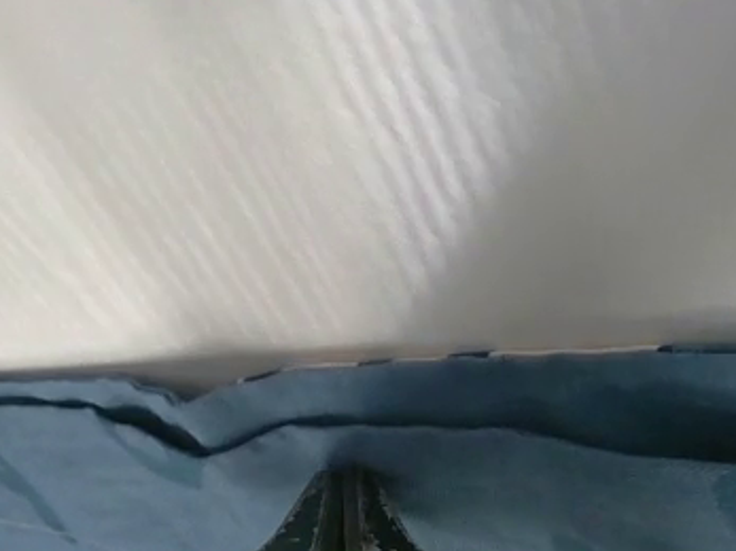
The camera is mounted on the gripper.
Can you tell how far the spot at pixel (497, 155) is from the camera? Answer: 9.1 centimetres
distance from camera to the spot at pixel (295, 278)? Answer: 11.9 centimetres
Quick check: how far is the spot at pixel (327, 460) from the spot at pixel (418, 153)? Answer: 6.5 centimetres
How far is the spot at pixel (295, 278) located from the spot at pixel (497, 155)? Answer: 3.9 centimetres
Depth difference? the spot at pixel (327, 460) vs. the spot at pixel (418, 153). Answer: 4.5 centimetres
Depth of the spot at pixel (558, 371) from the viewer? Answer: 10.6 centimetres
